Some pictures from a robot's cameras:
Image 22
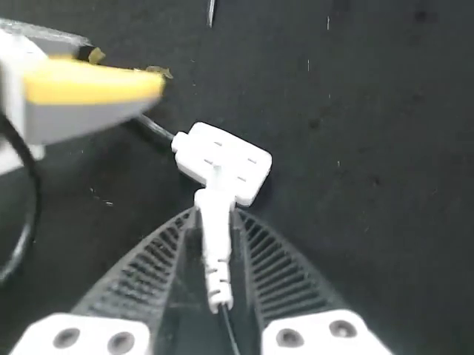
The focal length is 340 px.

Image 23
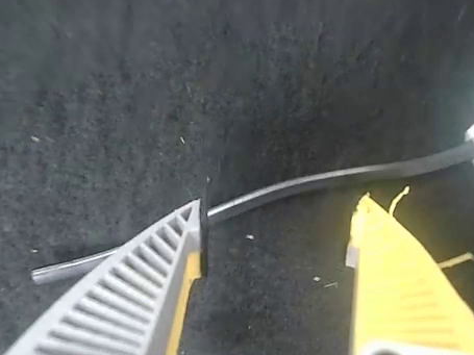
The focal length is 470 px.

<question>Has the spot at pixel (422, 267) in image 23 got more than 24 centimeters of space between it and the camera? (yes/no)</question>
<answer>No.</answer>
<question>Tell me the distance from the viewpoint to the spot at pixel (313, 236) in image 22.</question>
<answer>18.5 centimeters.</answer>
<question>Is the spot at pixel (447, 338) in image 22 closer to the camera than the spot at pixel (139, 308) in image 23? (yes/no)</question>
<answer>No.</answer>
